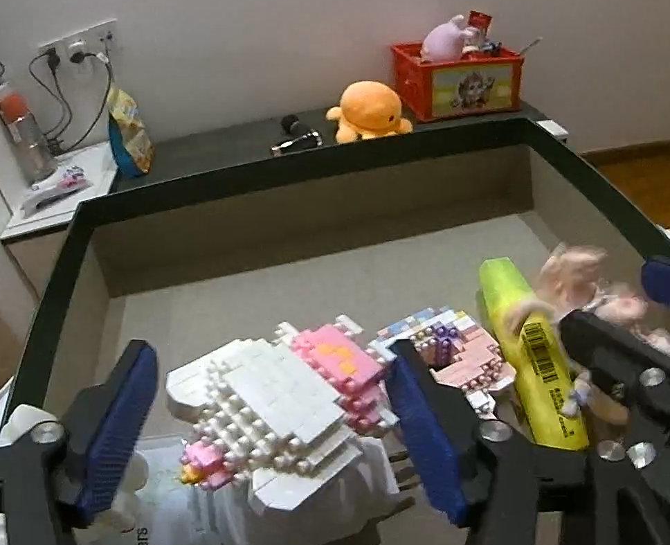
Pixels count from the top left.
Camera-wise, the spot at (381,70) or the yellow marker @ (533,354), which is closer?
The yellow marker @ (533,354)
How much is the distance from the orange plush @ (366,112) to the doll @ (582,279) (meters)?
Approximately 0.847 m
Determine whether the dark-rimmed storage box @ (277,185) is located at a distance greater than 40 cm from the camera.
No
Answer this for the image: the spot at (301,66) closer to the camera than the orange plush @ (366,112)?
No
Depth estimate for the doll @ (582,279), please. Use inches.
Approximately 5.4 in
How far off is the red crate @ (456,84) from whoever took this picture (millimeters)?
Approximately 987 mm
